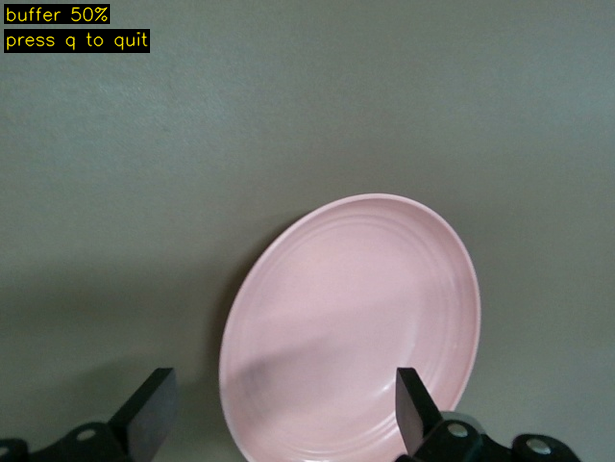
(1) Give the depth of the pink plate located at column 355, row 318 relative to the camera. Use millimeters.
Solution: 261
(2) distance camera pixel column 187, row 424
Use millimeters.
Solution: 217
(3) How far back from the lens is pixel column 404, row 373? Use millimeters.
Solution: 142
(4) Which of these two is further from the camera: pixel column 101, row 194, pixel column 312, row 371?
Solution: pixel column 312, row 371
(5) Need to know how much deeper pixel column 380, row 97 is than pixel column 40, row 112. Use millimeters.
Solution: 83
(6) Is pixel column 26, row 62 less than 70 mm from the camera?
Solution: no
